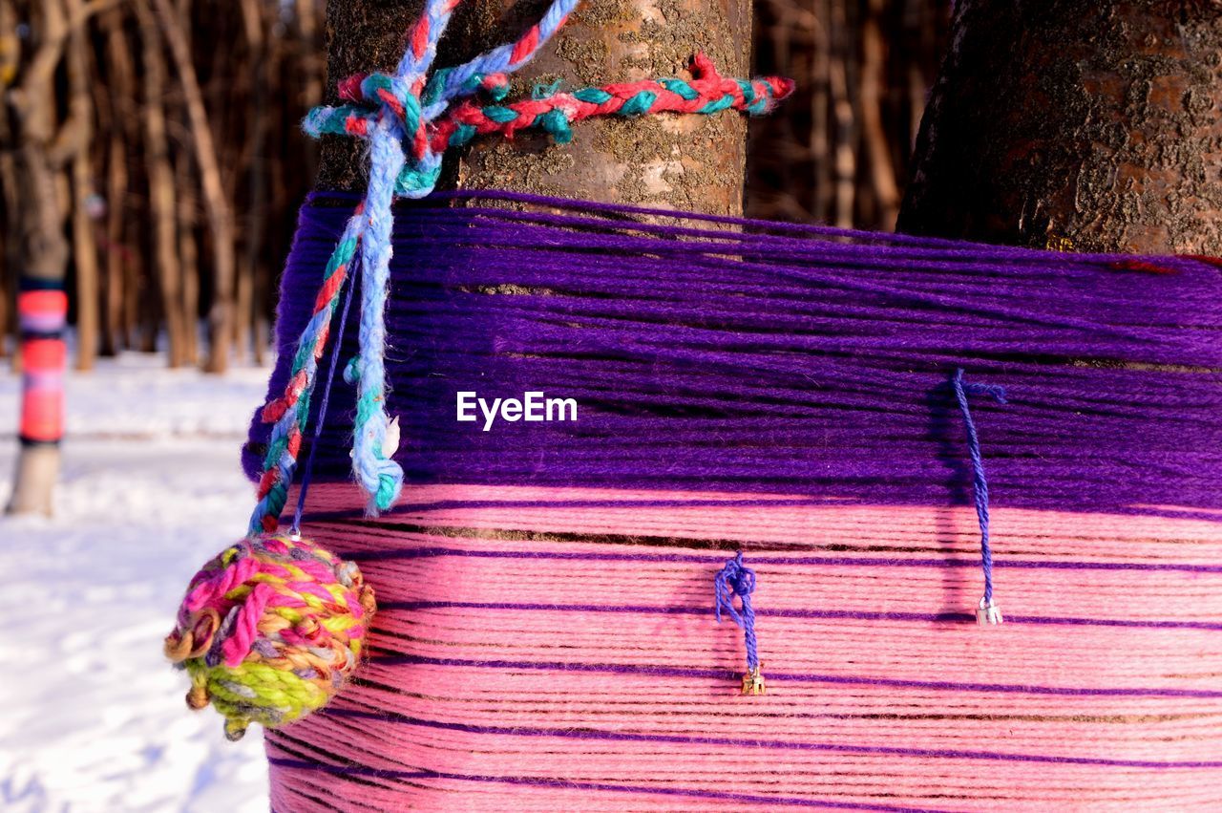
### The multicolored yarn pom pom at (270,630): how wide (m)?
0.085 m

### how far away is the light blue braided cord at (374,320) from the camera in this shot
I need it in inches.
27.1 in

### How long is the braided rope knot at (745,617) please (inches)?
2.2 in

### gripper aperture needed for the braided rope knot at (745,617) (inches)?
0.6 in

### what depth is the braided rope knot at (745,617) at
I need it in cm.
69.2 cm

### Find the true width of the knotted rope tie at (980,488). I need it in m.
0.006 m

